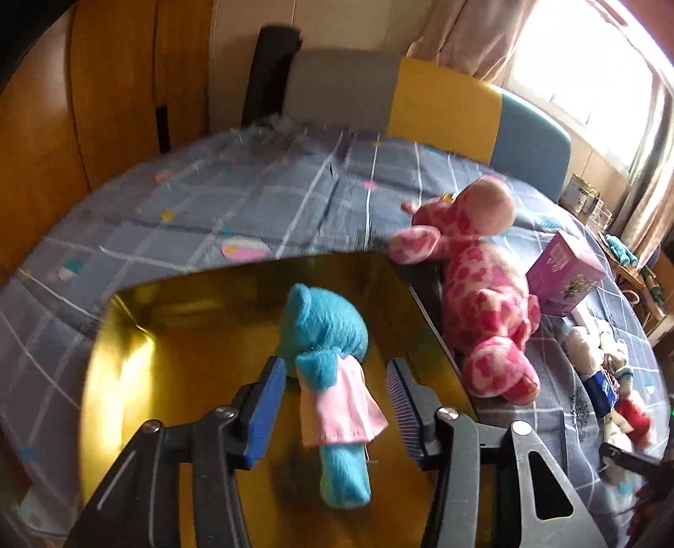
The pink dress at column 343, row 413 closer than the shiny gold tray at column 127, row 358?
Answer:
yes
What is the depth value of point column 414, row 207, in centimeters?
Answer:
32.7 centimeters
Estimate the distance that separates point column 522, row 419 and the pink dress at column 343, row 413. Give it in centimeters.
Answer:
20.4 centimeters
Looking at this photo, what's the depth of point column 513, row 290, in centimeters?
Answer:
19.0 centimeters
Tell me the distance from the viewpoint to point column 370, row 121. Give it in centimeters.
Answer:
71.1 centimeters
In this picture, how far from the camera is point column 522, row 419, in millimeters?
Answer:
189 millimeters
